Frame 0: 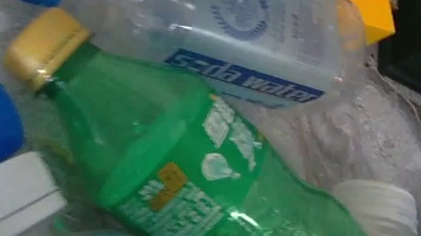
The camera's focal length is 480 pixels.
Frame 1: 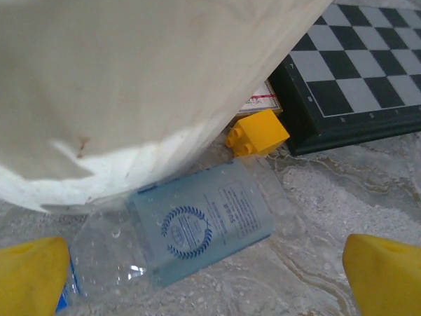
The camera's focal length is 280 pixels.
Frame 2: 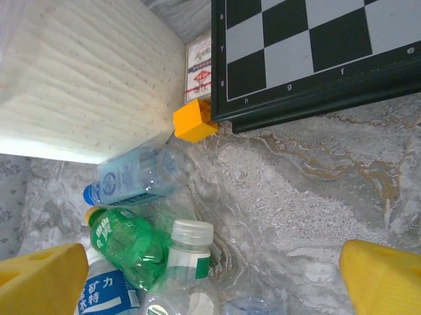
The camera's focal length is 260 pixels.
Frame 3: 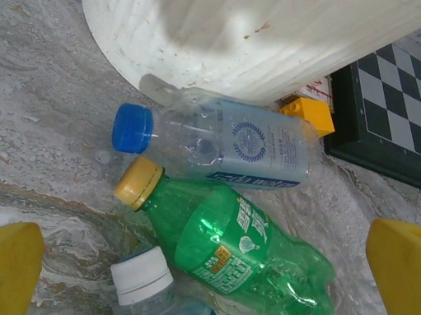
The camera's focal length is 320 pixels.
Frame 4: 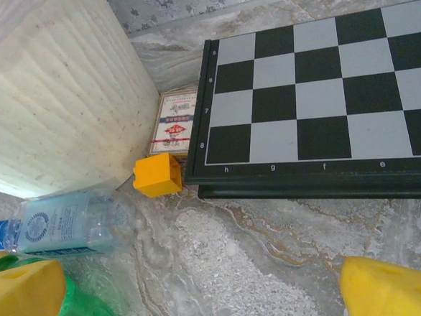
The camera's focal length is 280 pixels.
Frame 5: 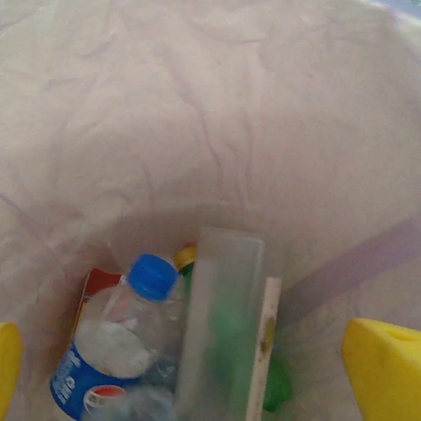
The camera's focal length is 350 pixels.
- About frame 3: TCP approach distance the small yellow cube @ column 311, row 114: 21.3 cm
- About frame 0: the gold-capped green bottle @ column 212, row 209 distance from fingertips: 7.0 cm
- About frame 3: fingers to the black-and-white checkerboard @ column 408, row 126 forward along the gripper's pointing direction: 26.6 cm
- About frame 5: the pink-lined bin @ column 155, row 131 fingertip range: 14.8 cm
